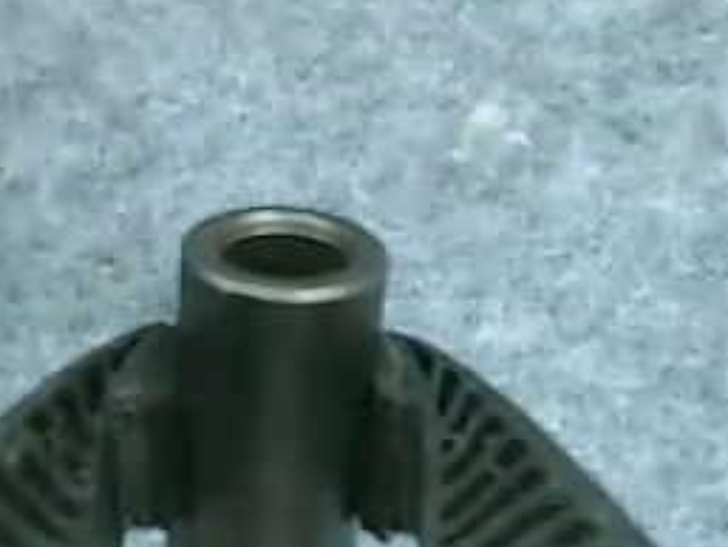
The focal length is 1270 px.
Operator: Farther one, the spot at pixel (389, 97) or the spot at pixel (341, 443)?
Robot: the spot at pixel (389, 97)
Operator: Taking depth into account, what's the distance between the spot at pixel (352, 301) and the sleeve at pixel (270, 497)? Roughly is fine.
Robot: 2 cm
Operator: Estimate, in the real 3D scene, the distance from the spot at pixel (389, 97) to the spot at pixel (131, 117). Roughly is fine.
Robot: 4 cm
Operator: From the camera's point of view, is the sleeve at pixel (270, 497) more than 9 cm away? Yes or no?
Robot: yes
Operator: So is the spot at pixel (621, 324) further from the camera than 30 cm, would you say? Yes or no?
Robot: no
Operator: How far is the spot at pixel (35, 432) from the spot at pixel (706, 174)? Roughly is fine.
Robot: 10 cm
Operator: which of the spot at pixel (131, 117) and the spot at pixel (35, 432) does the camera see from farther away
Robot: the spot at pixel (131, 117)
Operator: Where along the depth axis is the spot at pixel (352, 301), counting from the camera? Roughly is fine.
Robot: 11 cm
